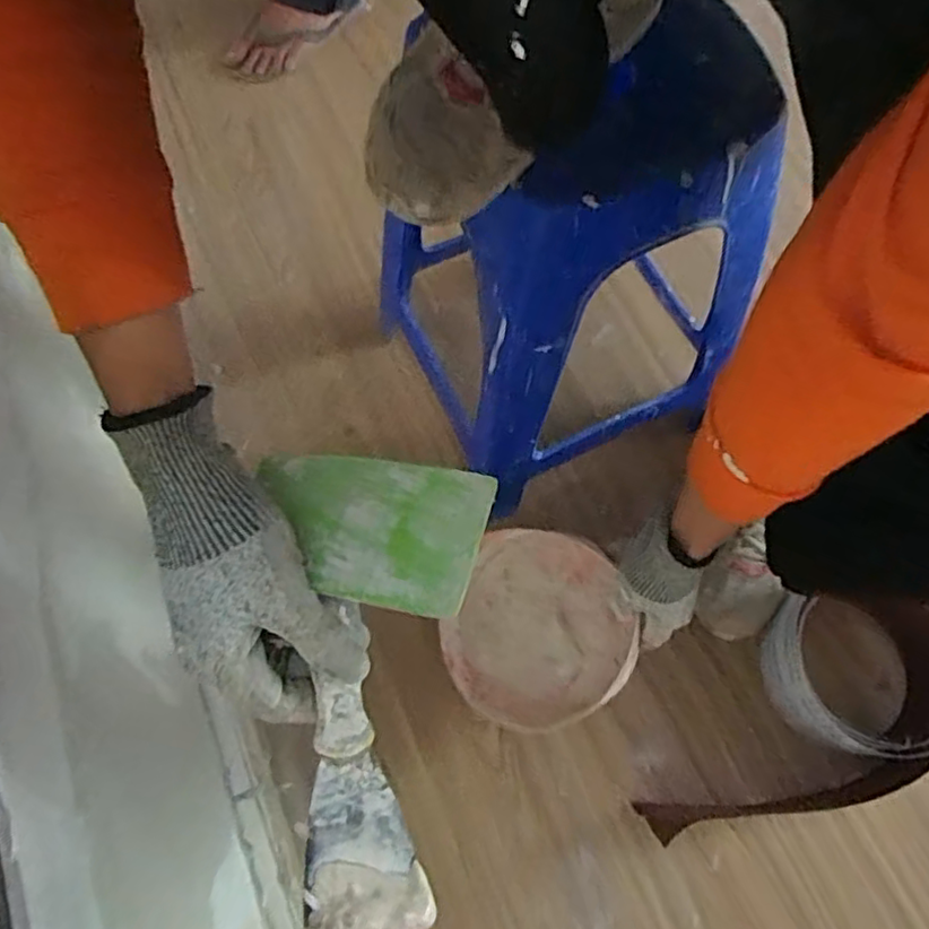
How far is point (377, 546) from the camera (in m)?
0.38
